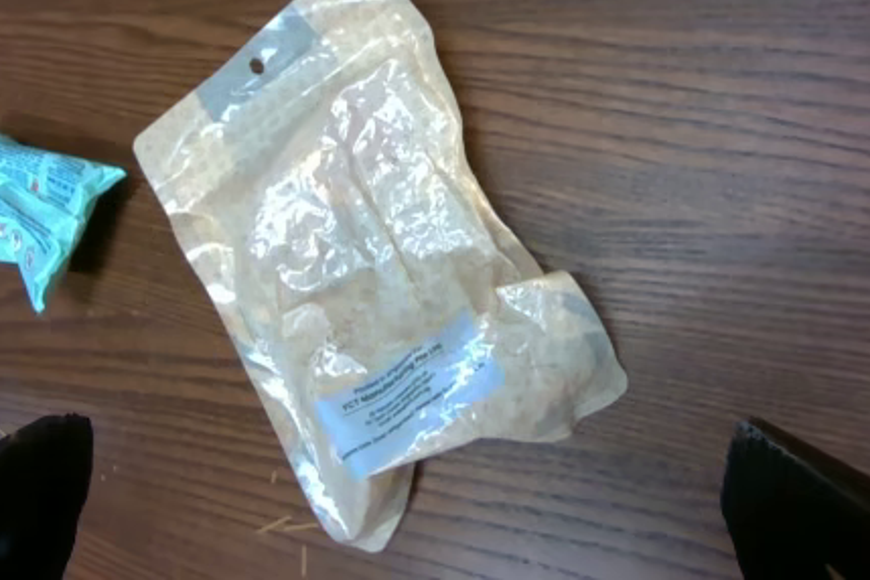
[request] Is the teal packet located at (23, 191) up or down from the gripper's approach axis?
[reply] down
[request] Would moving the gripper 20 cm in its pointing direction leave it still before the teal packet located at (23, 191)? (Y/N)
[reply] Y
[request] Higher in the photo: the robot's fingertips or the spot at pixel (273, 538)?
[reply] the robot's fingertips
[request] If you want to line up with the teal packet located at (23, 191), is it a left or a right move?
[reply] left
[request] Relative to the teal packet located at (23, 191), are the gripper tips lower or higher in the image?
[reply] lower
